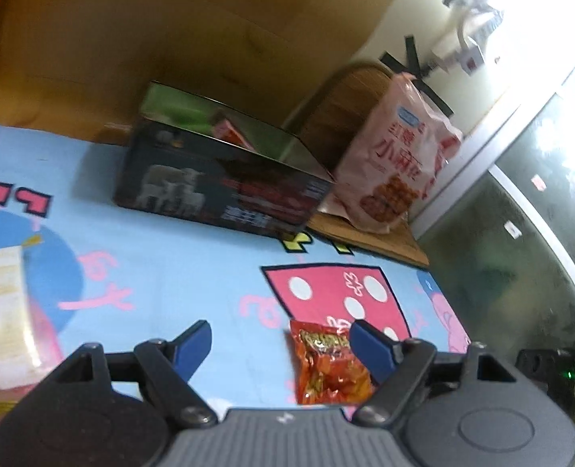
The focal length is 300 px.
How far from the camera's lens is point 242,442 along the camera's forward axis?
49 mm

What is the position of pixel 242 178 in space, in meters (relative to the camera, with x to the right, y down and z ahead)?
(-0.039, -0.048, 0.258)

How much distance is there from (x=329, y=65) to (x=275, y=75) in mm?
67

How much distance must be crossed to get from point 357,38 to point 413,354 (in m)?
0.343

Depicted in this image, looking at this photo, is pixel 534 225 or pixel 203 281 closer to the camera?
pixel 203 281

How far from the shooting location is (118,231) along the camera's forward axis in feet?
0.690

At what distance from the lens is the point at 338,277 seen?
33.7 cm

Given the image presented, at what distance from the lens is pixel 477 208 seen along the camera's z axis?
0.556 m

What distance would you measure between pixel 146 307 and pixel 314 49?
0.317 meters

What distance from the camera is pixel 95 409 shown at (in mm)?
50

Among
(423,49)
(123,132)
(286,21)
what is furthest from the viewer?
(423,49)

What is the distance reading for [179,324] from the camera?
187 mm

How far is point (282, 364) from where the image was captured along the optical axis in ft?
0.686

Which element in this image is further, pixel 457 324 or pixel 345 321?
pixel 457 324

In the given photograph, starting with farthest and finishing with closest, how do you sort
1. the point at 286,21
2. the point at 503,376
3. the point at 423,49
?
the point at 423,49
the point at 286,21
the point at 503,376

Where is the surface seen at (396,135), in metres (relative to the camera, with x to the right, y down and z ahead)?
(0.147, -0.134, 0.371)

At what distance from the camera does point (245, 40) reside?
27.6 cm

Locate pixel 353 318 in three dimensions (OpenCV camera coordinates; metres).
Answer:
(0.069, 0.088, 0.297)

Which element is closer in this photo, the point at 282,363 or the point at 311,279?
the point at 282,363

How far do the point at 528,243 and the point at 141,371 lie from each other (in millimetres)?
652

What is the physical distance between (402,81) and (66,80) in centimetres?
40.6

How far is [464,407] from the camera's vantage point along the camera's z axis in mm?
53

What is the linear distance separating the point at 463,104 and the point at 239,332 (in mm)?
593
